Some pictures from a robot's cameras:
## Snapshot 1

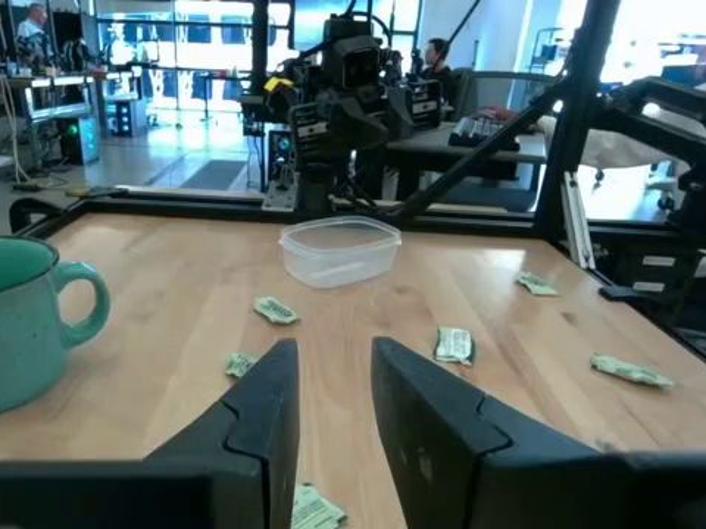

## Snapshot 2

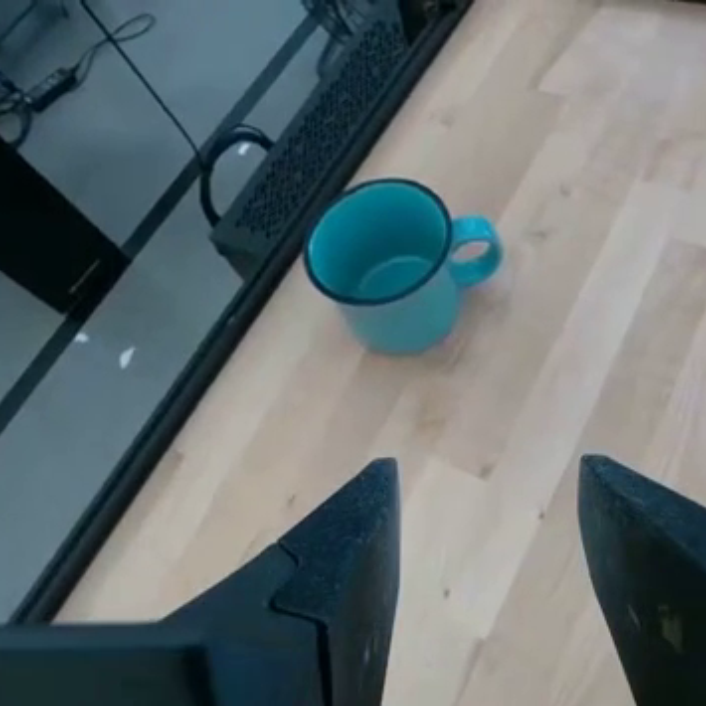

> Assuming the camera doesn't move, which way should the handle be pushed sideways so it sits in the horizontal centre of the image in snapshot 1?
Right
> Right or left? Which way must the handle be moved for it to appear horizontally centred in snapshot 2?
Left
